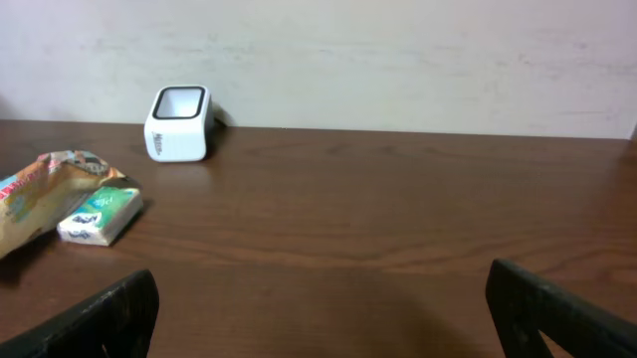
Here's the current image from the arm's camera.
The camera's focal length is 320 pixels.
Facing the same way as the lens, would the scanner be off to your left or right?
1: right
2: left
2
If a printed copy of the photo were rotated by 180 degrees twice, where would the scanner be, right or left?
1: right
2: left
2
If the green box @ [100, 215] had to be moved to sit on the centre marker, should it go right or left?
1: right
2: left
1
